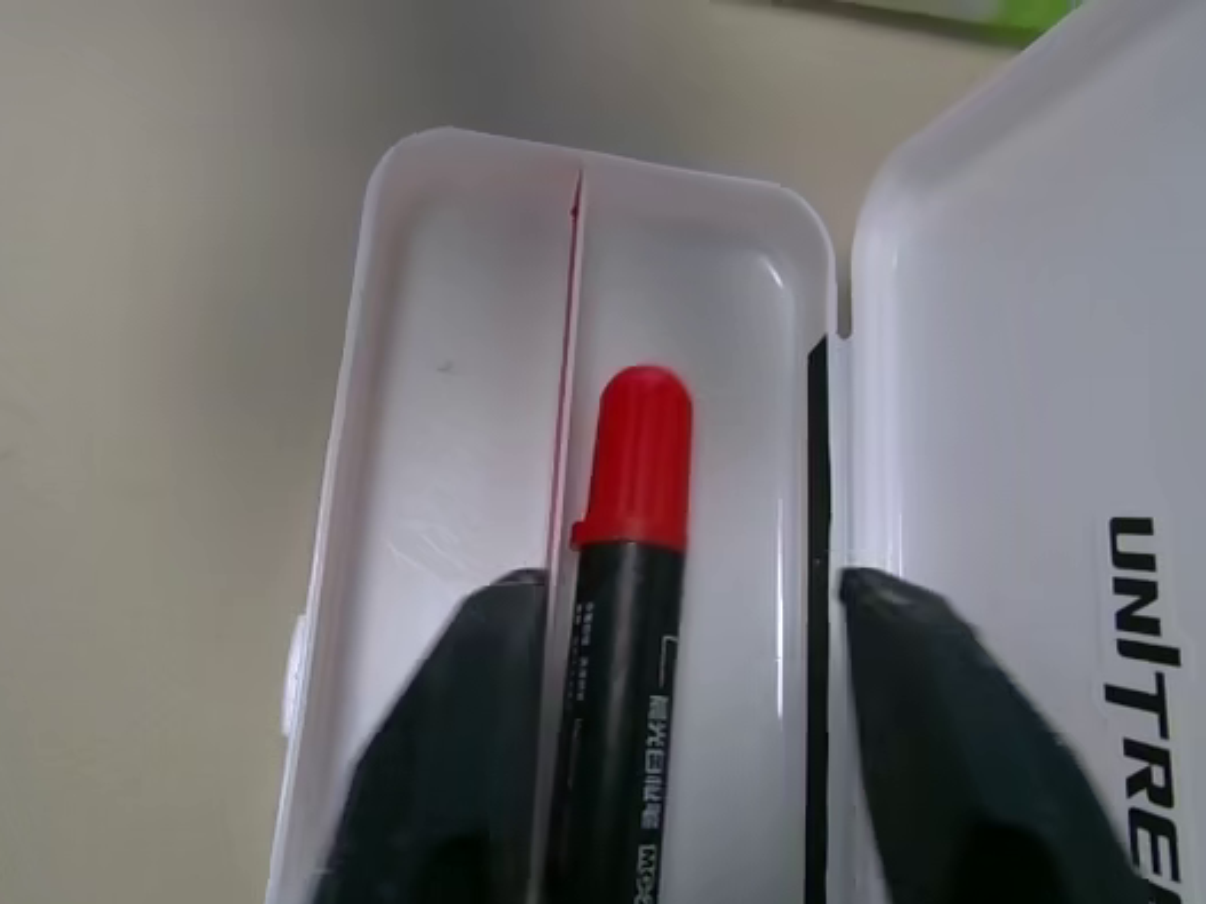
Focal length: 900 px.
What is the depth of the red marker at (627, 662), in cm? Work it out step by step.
Actual span ≈ 1.6 cm
Edges: (571, 658), (674, 667)
Span in the image = √((674 − 571)² + (667 − 658)²) = 103 px
Distance from the camera = focal length × actual span ÷ span in the image = 900 × 1.6 ÷ 103 = 14.0 cm
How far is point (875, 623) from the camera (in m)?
0.10
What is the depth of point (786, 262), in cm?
17.6
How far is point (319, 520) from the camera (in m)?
0.15
